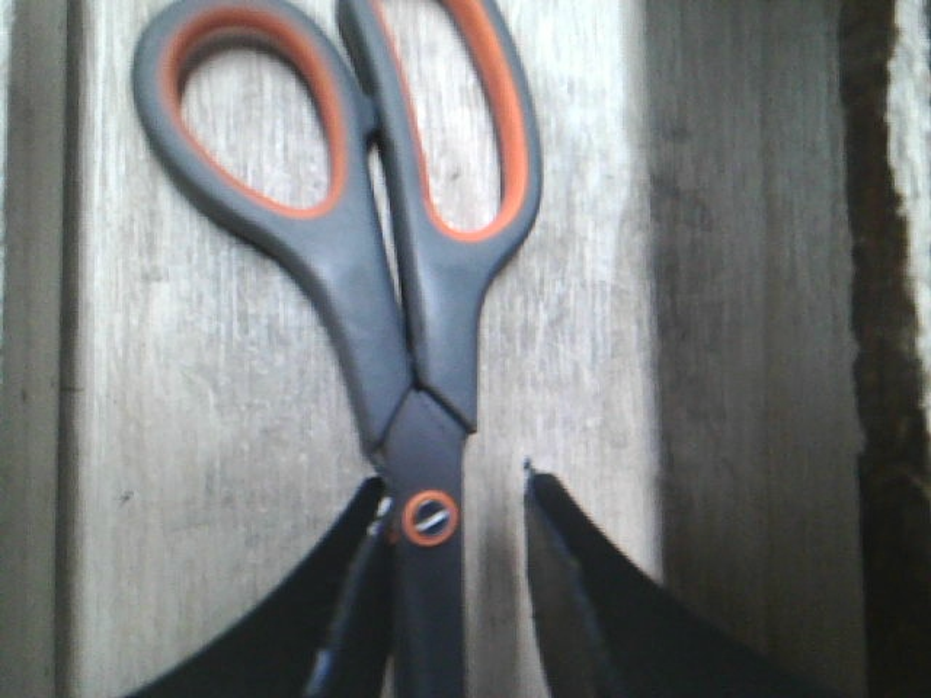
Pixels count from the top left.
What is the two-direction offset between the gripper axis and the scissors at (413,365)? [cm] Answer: left by 1.2 centimeters, up by 1.5 centimeters
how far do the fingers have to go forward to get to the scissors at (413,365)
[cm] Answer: 3.3 centimeters
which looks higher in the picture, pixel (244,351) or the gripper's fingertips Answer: pixel (244,351)
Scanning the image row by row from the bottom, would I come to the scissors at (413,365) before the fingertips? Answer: no
